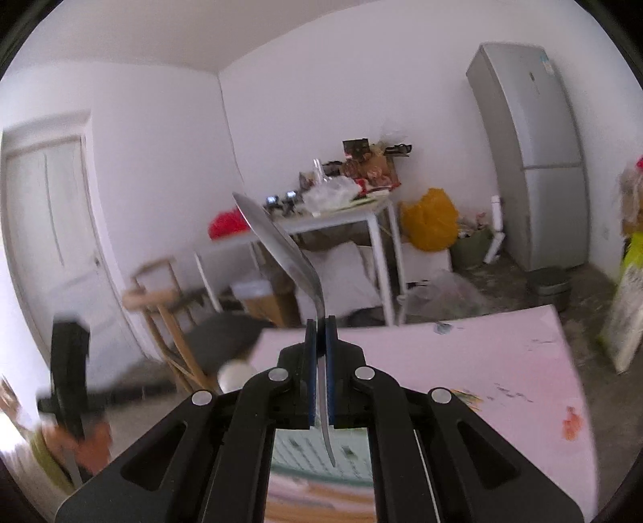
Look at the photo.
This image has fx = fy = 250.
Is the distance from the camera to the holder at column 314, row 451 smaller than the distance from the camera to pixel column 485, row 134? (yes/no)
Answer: Yes
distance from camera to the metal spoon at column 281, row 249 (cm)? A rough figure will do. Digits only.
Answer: 10
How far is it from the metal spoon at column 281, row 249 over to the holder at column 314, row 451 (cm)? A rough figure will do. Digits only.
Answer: 23
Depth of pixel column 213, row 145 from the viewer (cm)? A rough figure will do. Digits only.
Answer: 221
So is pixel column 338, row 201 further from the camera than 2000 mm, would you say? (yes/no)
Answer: No
